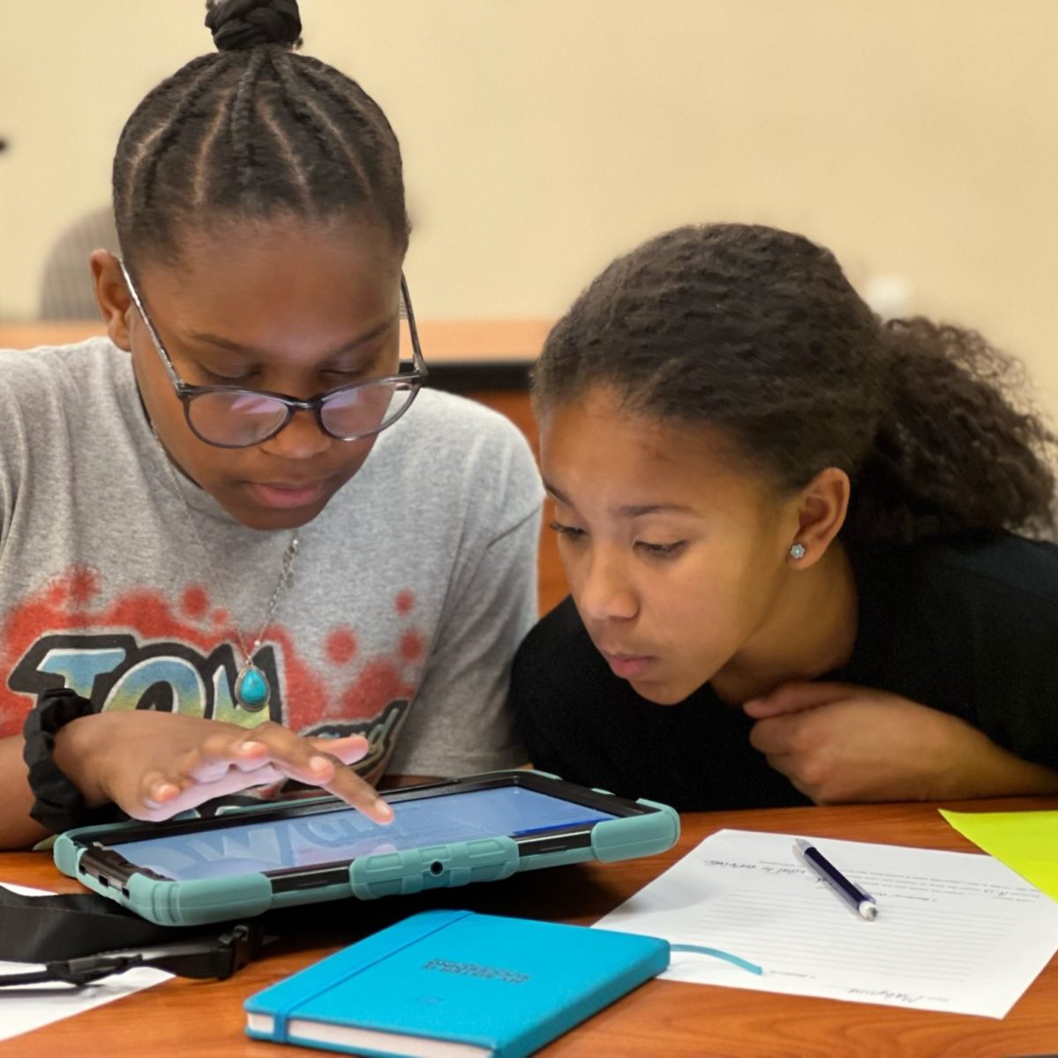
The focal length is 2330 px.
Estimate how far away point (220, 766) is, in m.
1.045
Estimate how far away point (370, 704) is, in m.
1.425
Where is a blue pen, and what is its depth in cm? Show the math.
Pixel: (837, 881)
Endpoints: (795, 840), (876, 918)
Apparent size = √((876 - 795)² + (918 - 840)²) = 112 px
Physical size ≈ 5.2 cm
Depth = focal length × physical size / apparent size = 2330 × 5.2 / 112 = 108.2 cm
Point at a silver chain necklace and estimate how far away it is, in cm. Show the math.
Pixel: (249, 671)
Endpoints: (152, 426), (266, 706)
Apparent size = √((266 - 152)² + (706 - 426)²) = 302 px
Physical size ≈ 17.9 cm
Depth = focal length × physical size / apparent size = 2330 × 17.9 / 302 = 138.1 cm
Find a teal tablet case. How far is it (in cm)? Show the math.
Pixel: (362, 868)
Endpoints: (65, 873), (675, 839)
Apparent size = √((675 - 65)² + (873 - 839)²) = 611 px
Physical size ≈ 27.0 cm
Depth = focal length × physical size / apparent size = 2330 × 27.0 / 611 = 103.0 cm
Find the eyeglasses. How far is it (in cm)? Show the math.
Pixel: (278, 409)
Endpoints: (176, 394), (414, 397)
Apparent size = √((414 - 176)² + (397 - 394)²) = 238 px
Physical size ≈ 12.6 cm
Depth = focal length × physical size / apparent size = 2330 × 12.6 / 238 = 123.4 cm
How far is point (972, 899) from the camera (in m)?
1.081
